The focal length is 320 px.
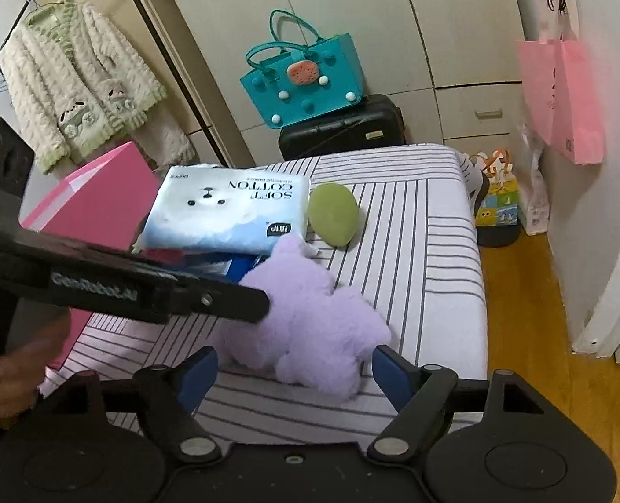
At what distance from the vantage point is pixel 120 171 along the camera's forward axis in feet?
1.160

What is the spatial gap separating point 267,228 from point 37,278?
0.569ft

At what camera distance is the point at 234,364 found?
0.196 m

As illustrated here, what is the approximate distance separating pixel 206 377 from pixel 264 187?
20.3 cm

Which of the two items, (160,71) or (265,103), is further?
(160,71)

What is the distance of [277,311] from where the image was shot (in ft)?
0.569

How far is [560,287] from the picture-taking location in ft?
2.729

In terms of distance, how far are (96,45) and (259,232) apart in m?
1.233

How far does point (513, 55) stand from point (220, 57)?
968mm

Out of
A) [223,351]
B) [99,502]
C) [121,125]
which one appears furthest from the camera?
[121,125]

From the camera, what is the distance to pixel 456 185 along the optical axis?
0.267 metres

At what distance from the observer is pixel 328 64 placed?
0.780 metres

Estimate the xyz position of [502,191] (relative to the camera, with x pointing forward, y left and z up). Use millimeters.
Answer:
(958, -649, 214)

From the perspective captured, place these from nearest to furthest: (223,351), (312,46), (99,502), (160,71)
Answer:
(99,502) < (223,351) < (312,46) < (160,71)

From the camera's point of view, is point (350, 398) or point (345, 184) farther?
point (345, 184)

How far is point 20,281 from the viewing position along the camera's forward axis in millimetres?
84

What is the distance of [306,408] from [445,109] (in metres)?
1.073

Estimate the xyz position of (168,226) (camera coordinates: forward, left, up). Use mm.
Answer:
(241, 111, 21)

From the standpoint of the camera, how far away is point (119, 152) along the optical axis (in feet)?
1.153

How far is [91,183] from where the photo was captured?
0.311 m

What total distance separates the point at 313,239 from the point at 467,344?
0.151 m

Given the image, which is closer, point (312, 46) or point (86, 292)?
point (86, 292)

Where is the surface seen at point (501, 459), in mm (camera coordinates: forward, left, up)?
(44, -36, -37)
